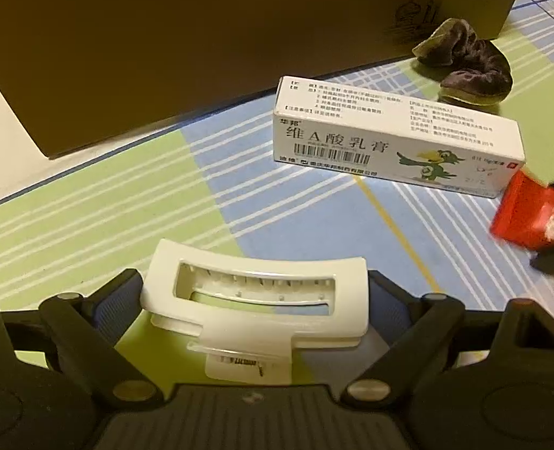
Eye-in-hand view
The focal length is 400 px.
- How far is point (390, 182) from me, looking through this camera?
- about 8.1in
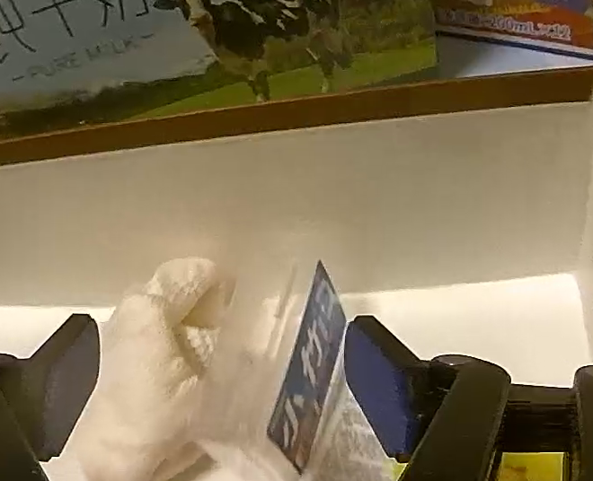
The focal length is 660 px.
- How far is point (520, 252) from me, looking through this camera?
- about 11.0in
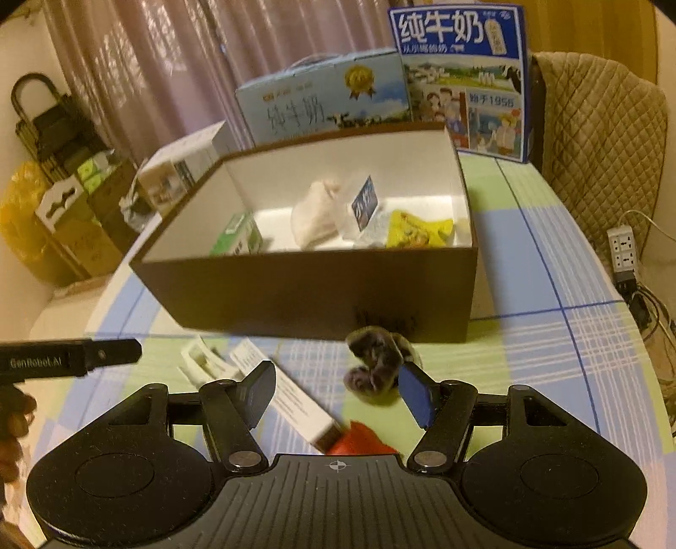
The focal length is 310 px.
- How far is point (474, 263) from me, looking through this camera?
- about 7.8in
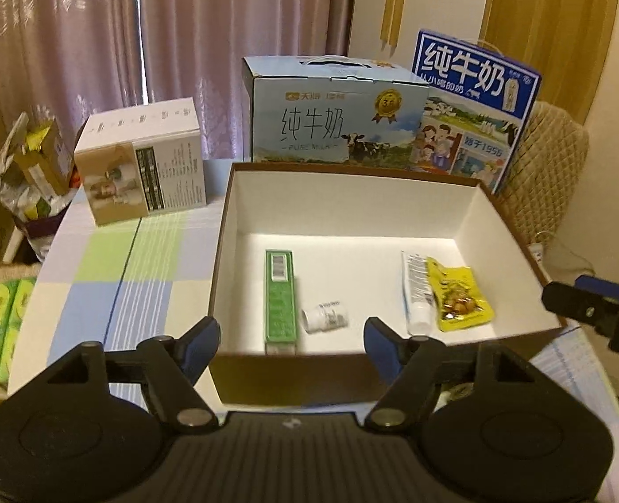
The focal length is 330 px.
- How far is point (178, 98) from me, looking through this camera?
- about 46.7in
